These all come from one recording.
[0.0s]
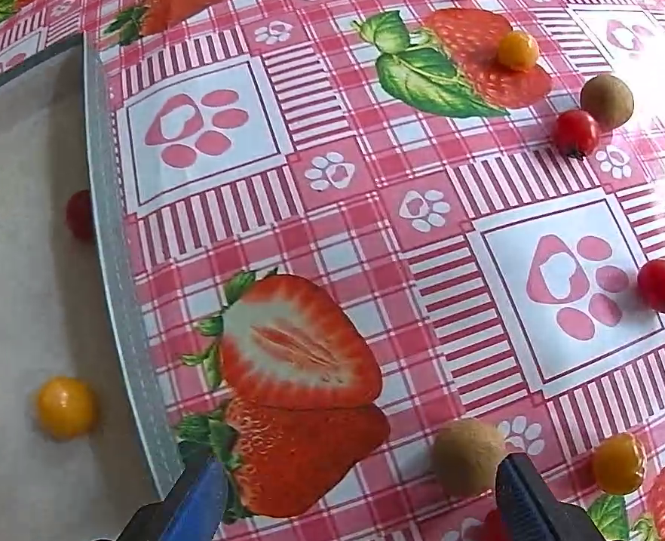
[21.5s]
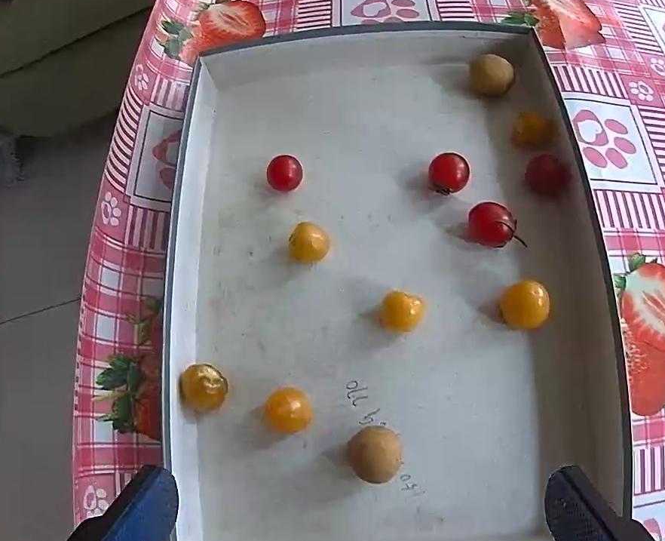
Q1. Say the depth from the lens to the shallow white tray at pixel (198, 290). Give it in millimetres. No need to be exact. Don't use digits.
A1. two hundred fifty millimetres

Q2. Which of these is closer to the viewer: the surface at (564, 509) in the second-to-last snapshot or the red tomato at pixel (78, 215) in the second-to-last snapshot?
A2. the surface at (564, 509) in the second-to-last snapshot

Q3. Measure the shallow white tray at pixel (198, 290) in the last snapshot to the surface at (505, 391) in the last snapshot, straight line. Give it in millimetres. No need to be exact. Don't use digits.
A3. one hundred seventy millimetres

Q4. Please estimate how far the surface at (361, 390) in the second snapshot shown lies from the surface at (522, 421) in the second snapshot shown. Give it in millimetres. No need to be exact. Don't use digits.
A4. eighty-one millimetres

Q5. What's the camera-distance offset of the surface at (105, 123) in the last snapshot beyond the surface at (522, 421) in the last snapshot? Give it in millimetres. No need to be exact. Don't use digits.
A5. eight hundred seventy-eight millimetres

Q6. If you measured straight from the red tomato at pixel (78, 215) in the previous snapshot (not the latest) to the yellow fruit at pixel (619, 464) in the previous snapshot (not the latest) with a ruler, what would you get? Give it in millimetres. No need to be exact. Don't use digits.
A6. two hundred twenty-five millimetres

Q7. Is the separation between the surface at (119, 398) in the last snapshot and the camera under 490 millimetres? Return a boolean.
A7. true

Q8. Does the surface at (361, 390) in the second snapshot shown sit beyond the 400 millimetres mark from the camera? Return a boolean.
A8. false

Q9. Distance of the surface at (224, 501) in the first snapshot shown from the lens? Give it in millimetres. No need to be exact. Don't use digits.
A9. one hundred six millimetres

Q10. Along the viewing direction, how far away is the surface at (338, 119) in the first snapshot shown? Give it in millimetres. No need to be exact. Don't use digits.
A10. one hundred ninety-eight millimetres

